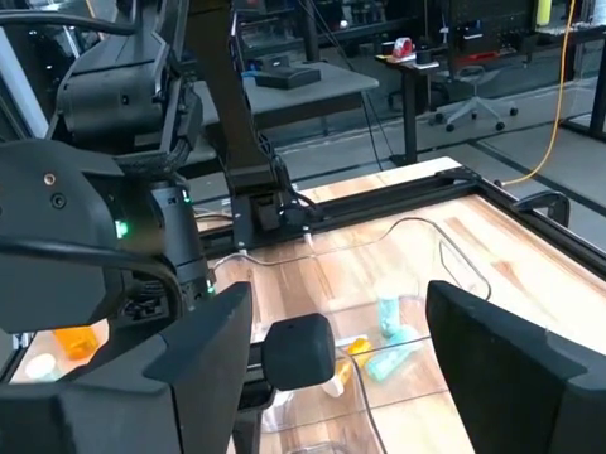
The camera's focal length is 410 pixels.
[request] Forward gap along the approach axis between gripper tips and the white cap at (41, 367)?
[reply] About 9.9 inches.
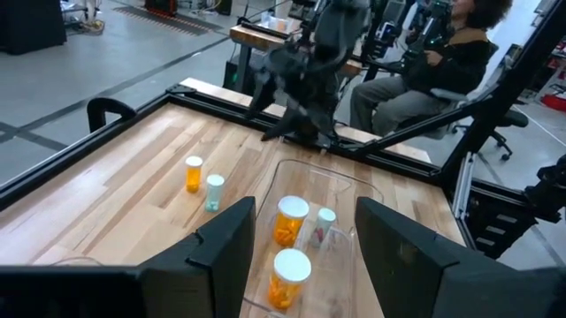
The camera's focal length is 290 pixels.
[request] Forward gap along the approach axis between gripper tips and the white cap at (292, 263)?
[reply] About 7.2 inches.
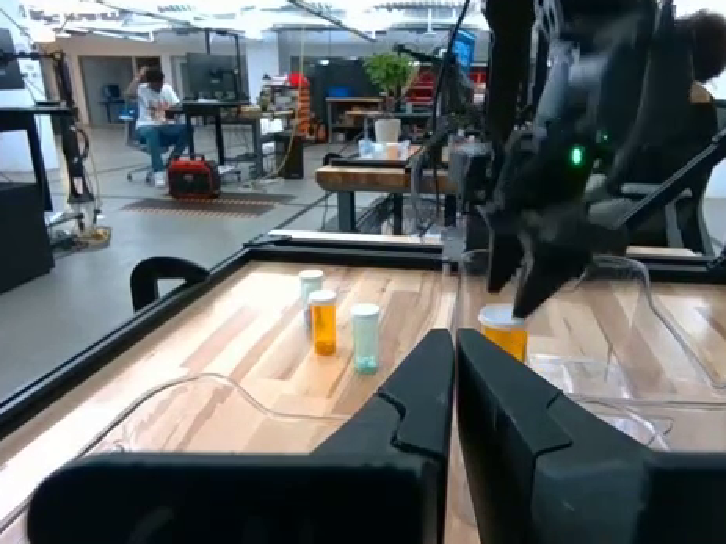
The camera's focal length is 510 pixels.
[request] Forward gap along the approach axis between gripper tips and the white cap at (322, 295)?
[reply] About 14.5 inches.
